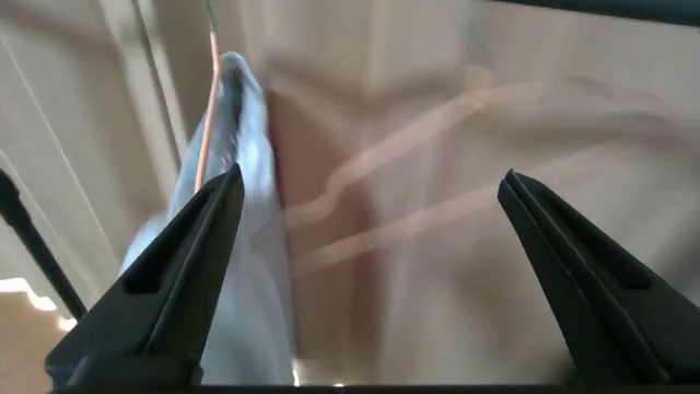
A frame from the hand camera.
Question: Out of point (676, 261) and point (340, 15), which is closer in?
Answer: Point (340, 15).

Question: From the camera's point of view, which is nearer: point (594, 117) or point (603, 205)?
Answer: Point (594, 117).

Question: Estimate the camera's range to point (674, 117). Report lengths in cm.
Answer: Approx. 39.1 cm.

